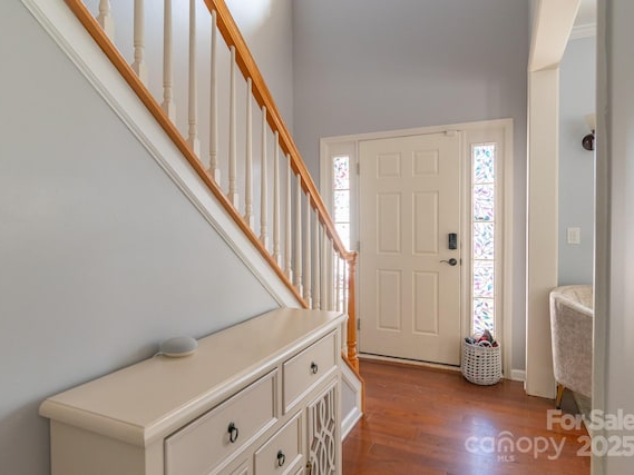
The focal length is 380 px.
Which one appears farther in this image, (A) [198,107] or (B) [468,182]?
(B) [468,182]

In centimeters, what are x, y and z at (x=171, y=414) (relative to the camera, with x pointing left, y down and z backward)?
(31, 37, -79)

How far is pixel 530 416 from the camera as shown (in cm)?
256

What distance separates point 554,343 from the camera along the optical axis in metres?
2.61

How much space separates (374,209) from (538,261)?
1.38m

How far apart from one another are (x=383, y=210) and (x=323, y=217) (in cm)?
142

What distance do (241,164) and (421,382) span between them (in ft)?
7.41

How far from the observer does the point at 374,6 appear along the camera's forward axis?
3.51 metres

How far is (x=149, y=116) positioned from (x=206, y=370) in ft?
2.49

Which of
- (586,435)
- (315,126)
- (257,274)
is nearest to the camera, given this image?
(257,274)

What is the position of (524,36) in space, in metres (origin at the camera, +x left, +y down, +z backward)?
(-1.62, -1.58, -3.04)

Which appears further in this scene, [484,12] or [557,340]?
[484,12]

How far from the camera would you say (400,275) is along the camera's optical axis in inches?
138

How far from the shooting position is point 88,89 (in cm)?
95

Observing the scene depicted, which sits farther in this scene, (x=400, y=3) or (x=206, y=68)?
(x=400, y=3)

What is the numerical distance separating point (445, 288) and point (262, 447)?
8.45ft

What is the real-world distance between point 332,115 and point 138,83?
2.83 m

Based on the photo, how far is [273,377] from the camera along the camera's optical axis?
1.18m

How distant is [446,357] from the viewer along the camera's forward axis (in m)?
3.37

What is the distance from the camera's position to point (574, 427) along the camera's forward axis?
2448 millimetres

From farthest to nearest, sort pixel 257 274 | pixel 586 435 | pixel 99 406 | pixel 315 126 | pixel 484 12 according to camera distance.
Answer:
pixel 315 126, pixel 484 12, pixel 586 435, pixel 257 274, pixel 99 406

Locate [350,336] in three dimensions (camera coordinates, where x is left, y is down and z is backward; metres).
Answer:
(-0.22, 0.66, -2.55)

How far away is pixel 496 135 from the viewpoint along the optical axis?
3.19m
